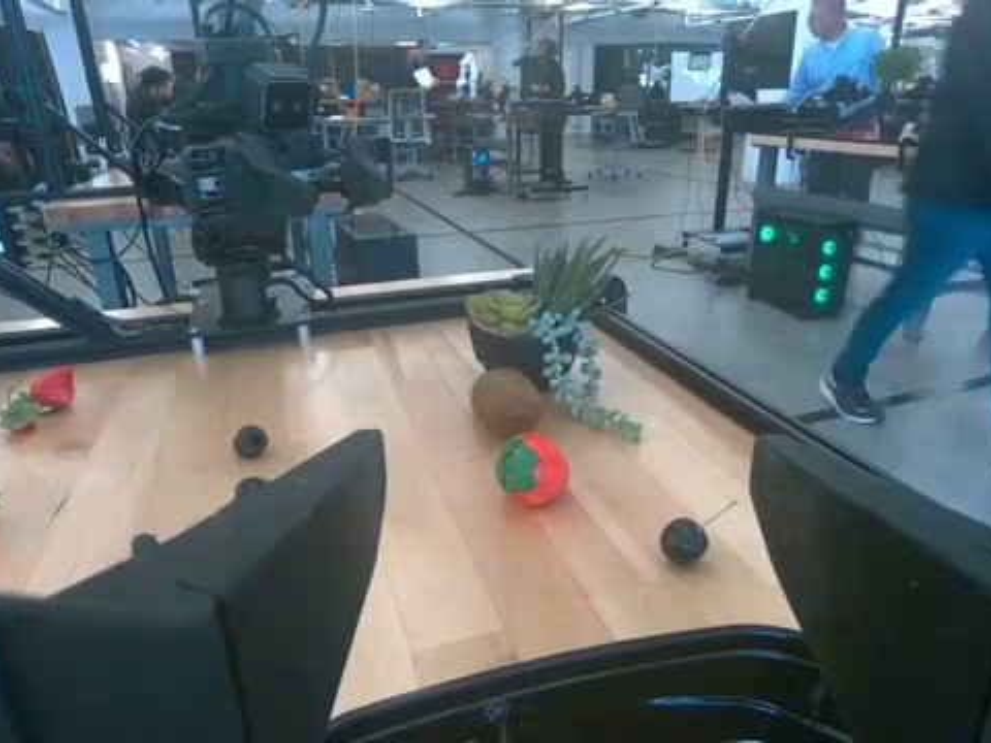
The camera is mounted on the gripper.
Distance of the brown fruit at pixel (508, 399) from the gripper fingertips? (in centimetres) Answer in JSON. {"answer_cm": 38.1}
